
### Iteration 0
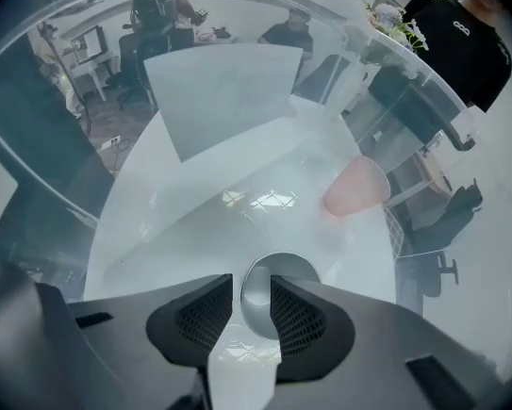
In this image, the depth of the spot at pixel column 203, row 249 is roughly 194 millimeters.
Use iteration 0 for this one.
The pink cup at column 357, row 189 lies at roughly 194 millimeters from the camera.

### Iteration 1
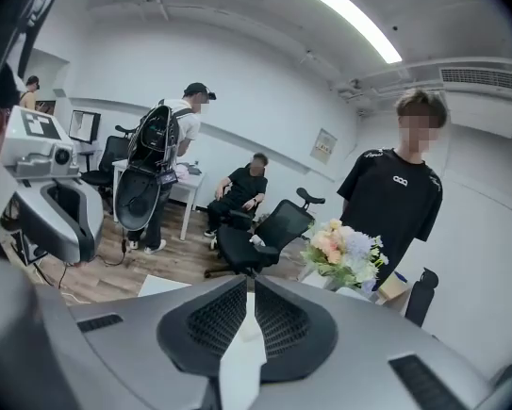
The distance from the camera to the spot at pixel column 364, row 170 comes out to 618 millimeters.
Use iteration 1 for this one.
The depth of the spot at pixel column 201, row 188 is 2340 millimeters.
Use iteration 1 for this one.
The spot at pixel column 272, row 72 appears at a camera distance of 1788 millimeters.
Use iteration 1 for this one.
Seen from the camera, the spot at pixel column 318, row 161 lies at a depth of 2538 millimeters.
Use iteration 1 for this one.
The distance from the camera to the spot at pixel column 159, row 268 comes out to 1167 millimeters.
